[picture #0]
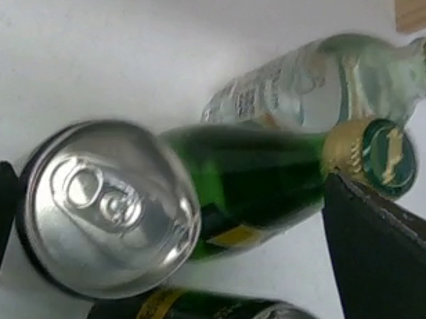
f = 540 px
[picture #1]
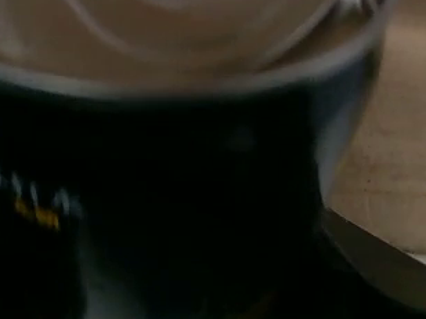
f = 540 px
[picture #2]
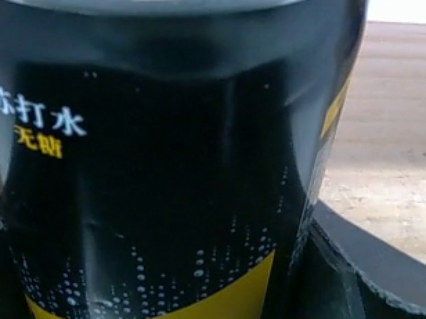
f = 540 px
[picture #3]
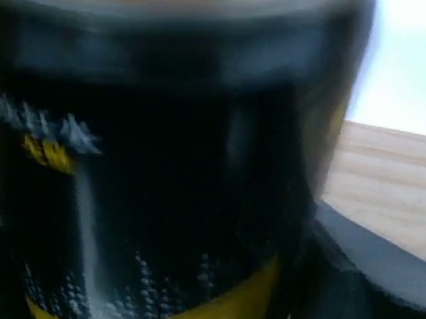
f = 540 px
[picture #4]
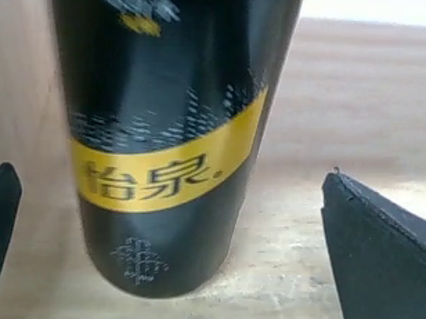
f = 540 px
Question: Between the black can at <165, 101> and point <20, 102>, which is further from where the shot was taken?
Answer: point <20, 102>

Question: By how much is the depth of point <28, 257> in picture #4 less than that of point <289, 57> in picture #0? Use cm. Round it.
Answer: 8 cm

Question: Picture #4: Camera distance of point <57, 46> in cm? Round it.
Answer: 12 cm

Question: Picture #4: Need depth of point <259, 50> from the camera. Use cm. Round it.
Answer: 11 cm

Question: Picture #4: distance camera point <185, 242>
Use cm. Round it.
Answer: 17 cm

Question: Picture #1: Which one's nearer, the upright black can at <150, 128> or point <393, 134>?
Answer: the upright black can at <150, 128>

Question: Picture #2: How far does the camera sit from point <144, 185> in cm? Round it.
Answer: 7 cm

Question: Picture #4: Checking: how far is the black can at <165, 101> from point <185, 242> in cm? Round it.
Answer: 6 cm

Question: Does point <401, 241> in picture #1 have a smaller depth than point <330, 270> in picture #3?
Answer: no

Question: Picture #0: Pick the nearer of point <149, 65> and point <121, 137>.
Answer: point <121, 137>

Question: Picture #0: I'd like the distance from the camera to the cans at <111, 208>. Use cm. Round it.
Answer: 16 cm

